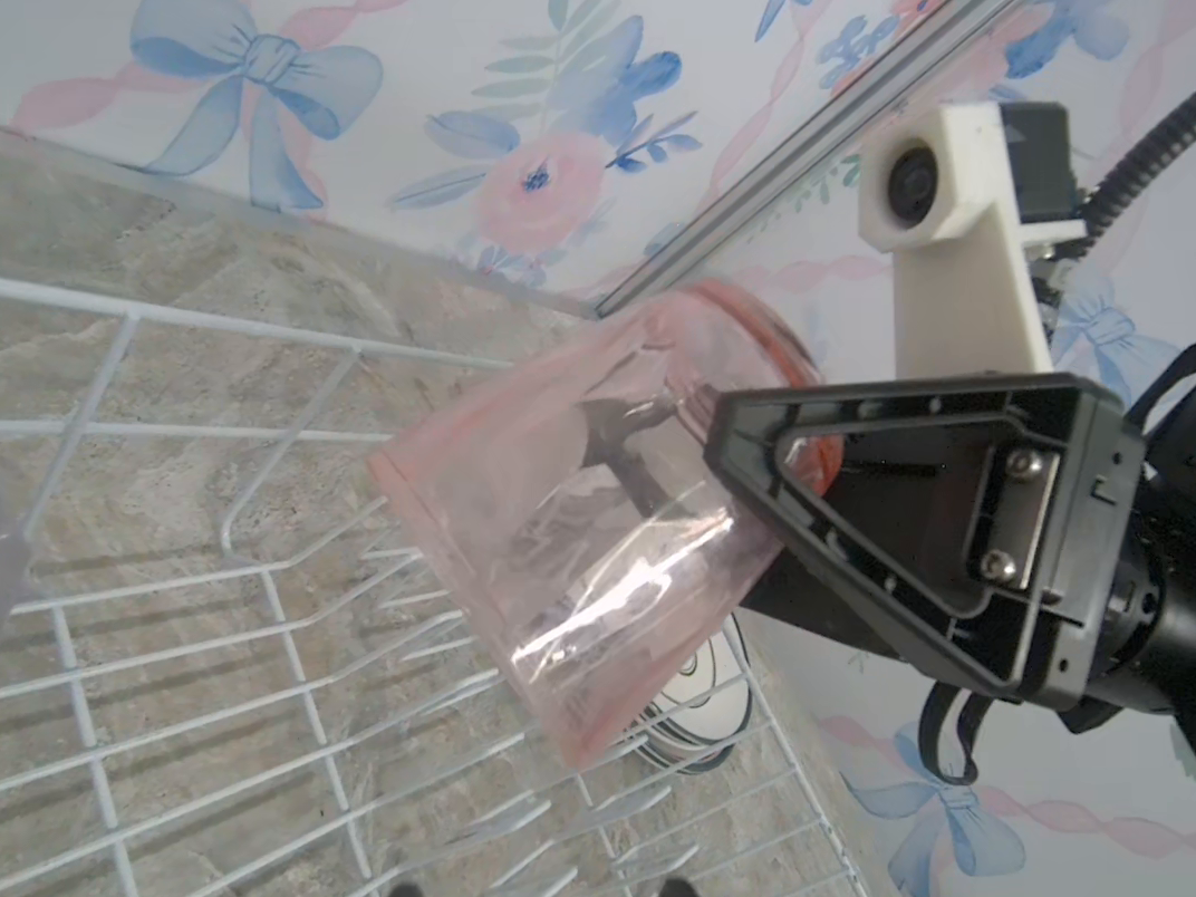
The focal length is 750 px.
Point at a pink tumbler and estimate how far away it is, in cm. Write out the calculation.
Pixel: (586, 540)
Edge pixels: (546, 352), (724, 617)
Span in pixels = sqrt((724 - 546)^2 + (617 - 352)^2) = 319 px
Physical span ≈ 6.8 cm
Distance from the camera = focal length * physical span / span in pixels = 750 * 6.8 / 319 = 16.0 cm
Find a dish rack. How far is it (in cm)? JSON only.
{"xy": [259, 744], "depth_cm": 30.7}
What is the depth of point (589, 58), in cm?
53.3
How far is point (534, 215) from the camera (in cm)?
66.2
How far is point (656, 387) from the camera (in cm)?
16.8
